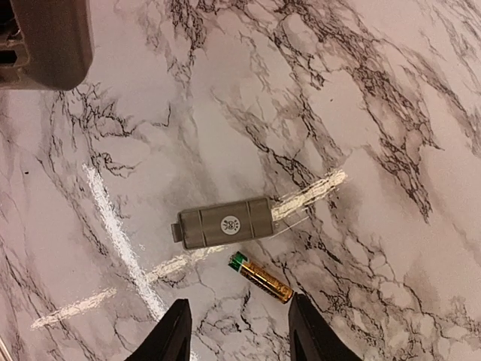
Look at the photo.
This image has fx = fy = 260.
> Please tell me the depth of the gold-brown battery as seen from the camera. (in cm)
14.1 cm.
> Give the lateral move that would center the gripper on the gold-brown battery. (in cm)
Right by 0.6 cm.
